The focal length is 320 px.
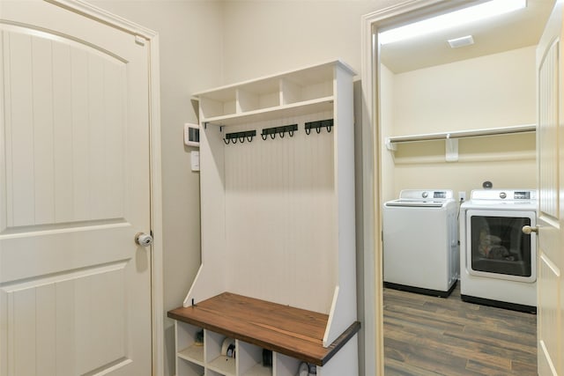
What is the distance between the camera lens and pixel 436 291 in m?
3.50

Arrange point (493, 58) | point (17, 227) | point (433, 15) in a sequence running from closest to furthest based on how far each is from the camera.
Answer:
1. point (17, 227)
2. point (433, 15)
3. point (493, 58)

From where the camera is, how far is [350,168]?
1.61 meters

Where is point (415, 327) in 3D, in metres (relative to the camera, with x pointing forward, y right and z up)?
(2.81, 1.16, -1.21)

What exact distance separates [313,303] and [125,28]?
5.71 feet

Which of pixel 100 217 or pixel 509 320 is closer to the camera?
pixel 100 217

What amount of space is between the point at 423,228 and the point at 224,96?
2.64m

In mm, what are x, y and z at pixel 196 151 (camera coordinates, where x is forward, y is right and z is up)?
(2008, -530, 231)

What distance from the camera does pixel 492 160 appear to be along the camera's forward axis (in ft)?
12.2

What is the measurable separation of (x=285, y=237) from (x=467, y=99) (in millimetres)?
3238

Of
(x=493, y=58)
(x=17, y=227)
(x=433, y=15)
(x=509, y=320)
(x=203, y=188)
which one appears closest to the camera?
(x=17, y=227)

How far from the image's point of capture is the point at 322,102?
153cm

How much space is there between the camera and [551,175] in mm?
1465

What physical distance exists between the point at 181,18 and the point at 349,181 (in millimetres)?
1390

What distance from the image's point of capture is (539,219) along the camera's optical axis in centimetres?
172

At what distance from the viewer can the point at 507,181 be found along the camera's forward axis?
12.0 ft

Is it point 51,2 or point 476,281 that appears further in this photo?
point 476,281

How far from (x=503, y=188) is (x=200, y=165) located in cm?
338

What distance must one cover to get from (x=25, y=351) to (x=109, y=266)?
44 centimetres

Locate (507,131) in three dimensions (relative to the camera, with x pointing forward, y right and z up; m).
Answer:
(3.43, 2.39, 0.60)

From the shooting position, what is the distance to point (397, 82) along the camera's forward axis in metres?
4.32

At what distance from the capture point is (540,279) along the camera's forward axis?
1765mm

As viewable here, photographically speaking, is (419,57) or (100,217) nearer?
(100,217)
